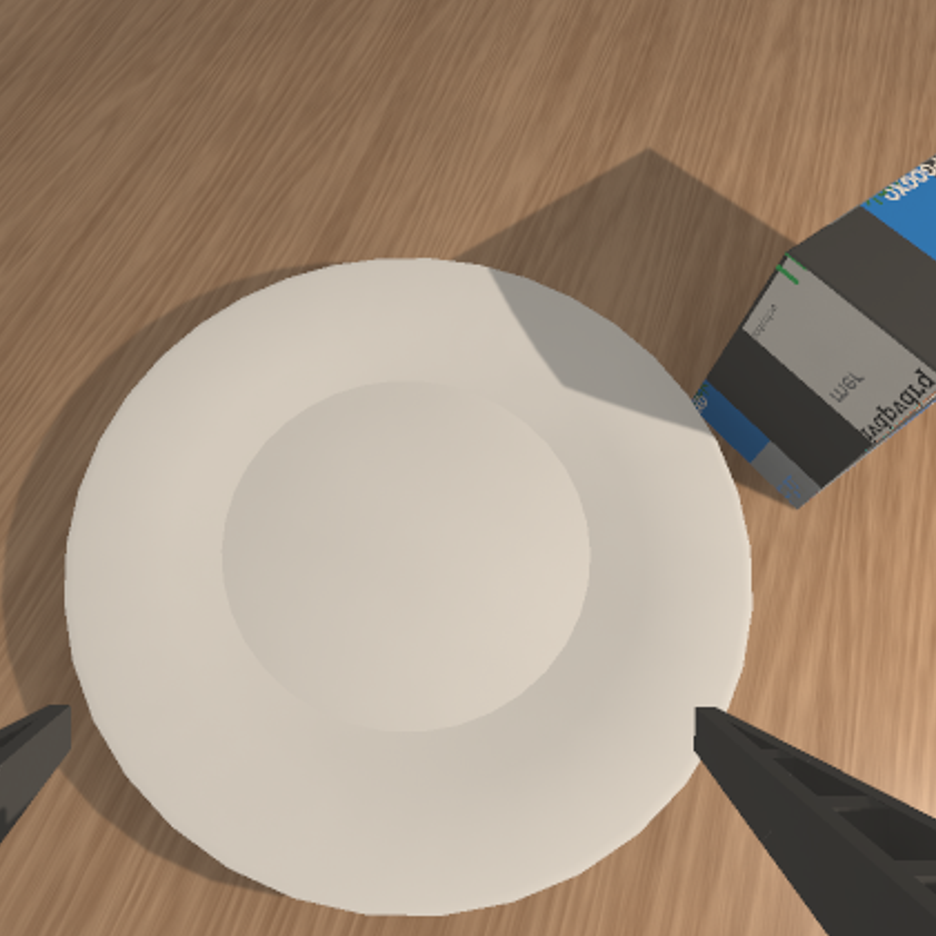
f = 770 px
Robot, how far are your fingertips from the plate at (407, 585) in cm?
~17.8 cm
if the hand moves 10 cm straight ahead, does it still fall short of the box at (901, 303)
yes
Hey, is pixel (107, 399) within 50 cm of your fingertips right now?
yes
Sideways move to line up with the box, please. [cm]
right 15.4 cm
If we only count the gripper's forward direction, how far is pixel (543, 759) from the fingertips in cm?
~13.7 cm
